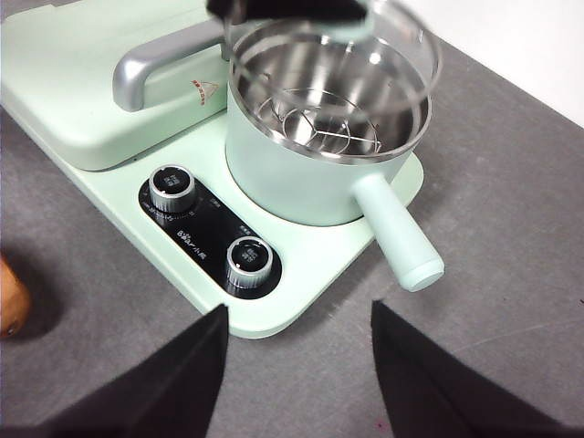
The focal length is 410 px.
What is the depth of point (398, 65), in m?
0.324
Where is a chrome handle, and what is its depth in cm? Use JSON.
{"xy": [175, 46], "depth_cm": 31.6}
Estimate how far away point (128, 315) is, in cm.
32.7
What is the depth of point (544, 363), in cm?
37.5
